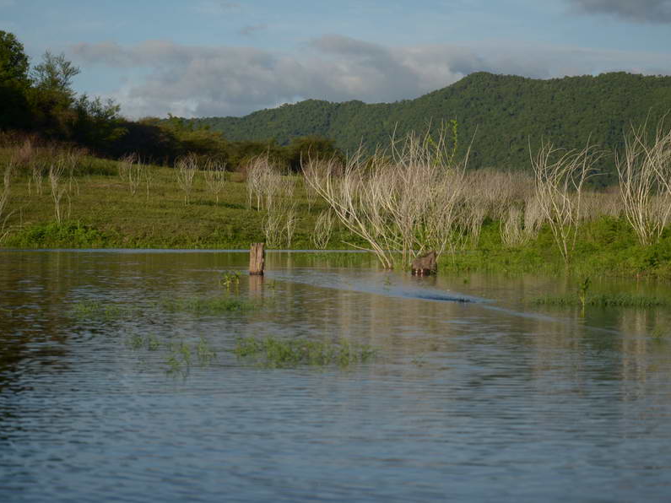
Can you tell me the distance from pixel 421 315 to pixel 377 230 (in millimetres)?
12692

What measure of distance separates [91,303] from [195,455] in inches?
523

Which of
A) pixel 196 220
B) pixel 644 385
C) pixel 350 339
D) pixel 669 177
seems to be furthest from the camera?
pixel 196 220

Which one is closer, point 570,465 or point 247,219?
point 570,465

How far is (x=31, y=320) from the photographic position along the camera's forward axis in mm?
17302

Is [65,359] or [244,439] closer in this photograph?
[244,439]

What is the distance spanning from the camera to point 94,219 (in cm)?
5597

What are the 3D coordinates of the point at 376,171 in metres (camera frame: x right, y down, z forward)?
(1.41, -2.71, 31.66)

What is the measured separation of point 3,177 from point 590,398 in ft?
203

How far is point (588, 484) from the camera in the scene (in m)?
6.96

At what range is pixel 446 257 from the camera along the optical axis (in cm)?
3894

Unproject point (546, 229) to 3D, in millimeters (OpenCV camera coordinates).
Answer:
(9902, -1010, 43790)

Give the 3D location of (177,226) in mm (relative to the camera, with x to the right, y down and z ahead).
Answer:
(-9693, -1529, 57002)

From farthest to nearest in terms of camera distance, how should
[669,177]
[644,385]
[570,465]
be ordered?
[669,177] → [644,385] → [570,465]

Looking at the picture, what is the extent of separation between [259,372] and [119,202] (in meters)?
52.4

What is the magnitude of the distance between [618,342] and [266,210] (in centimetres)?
5315

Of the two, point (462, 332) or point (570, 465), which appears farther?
point (462, 332)

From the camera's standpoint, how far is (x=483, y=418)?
915 cm

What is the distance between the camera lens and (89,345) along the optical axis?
14046mm

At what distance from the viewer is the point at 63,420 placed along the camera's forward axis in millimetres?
8865

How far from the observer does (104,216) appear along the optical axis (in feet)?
187

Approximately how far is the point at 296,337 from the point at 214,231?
42819 mm

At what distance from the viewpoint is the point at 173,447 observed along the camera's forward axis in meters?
7.92
